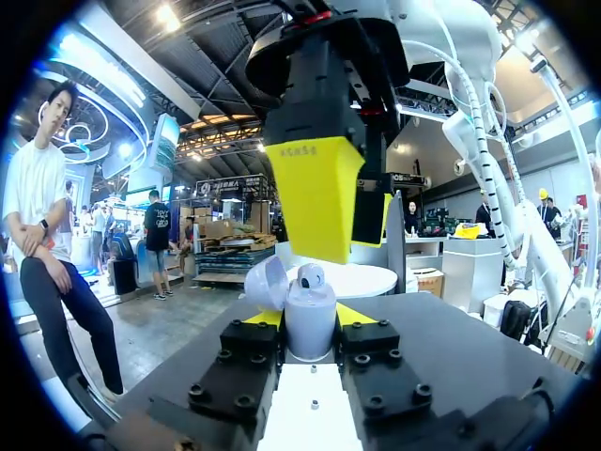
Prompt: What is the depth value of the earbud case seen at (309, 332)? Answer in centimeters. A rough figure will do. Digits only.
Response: 8

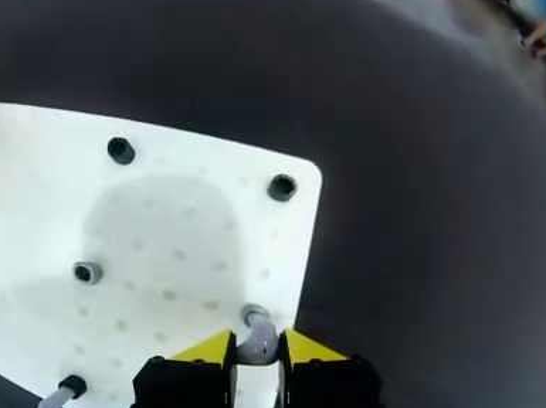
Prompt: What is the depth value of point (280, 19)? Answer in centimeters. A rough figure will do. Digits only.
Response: 17

